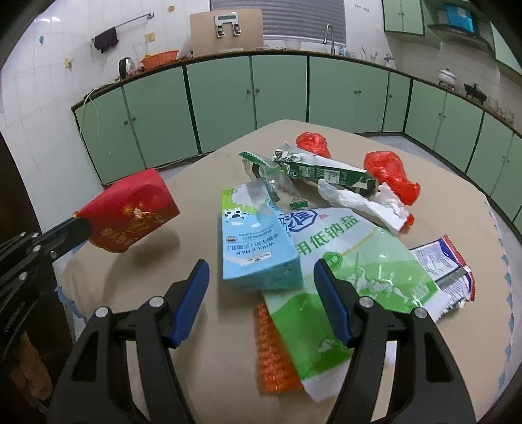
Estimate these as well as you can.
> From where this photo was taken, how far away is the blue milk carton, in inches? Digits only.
5.3
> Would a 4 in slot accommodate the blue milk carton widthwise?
yes
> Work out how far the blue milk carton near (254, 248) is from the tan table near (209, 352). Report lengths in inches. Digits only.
3.5
